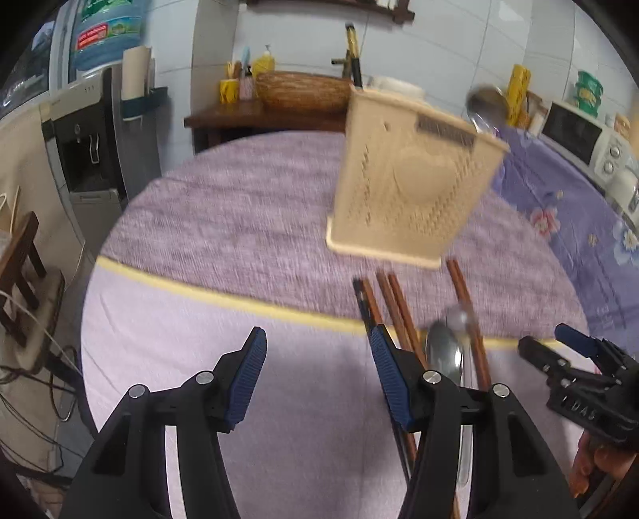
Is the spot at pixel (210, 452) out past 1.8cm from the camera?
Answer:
yes
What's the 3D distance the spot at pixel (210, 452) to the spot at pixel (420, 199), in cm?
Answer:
21.6cm
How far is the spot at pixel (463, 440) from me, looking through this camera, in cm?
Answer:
12.6cm
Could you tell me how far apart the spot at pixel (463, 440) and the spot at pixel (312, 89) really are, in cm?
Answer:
83.3cm
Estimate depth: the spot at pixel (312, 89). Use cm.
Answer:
60.0cm
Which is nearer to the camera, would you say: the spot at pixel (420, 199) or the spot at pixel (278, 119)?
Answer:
the spot at pixel (420, 199)
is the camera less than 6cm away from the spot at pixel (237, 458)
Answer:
no
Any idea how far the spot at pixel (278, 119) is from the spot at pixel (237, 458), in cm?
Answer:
78.3cm
